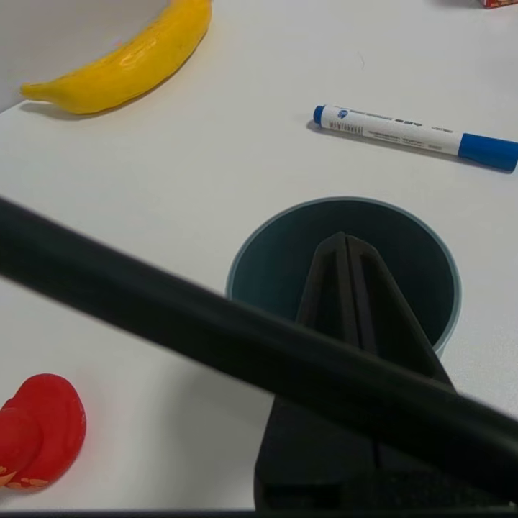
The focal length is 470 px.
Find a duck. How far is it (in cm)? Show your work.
Position in the image: (26, 433)
Edges: (1, 407), (63, 473)
Size in the image = √((63 − 1)² + (473 − 407)²) = 91 px
Real size ≈ 4.1 cm
Distance = focal length × real size ÷ size in the image = 470 × 4.1 ÷ 91 = 21.2 cm
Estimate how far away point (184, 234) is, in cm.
29.9
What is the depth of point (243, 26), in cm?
44.3
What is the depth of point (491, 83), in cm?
35.6
